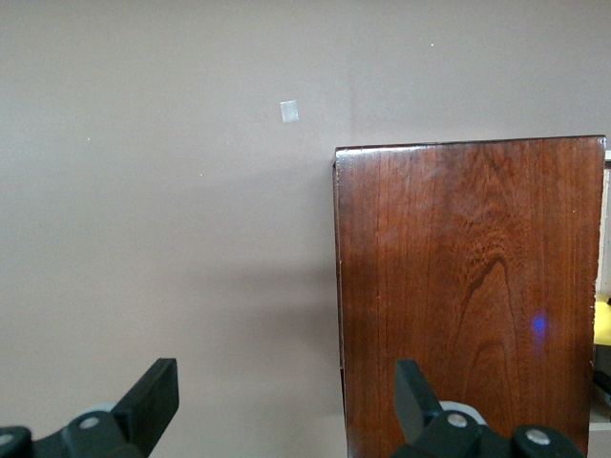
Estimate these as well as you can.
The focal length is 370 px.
- remaining TCP advance to the box located at 467,286: 20.4cm
- the box located at 467,286 side-to-side offset from the gripper axis: 16.9cm right
